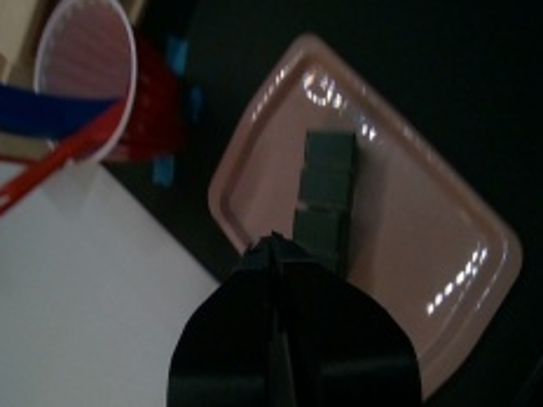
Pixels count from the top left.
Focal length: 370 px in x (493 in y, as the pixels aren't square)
- what length is the sushi
Report lengths in centimetres. Number only.
= 3.6
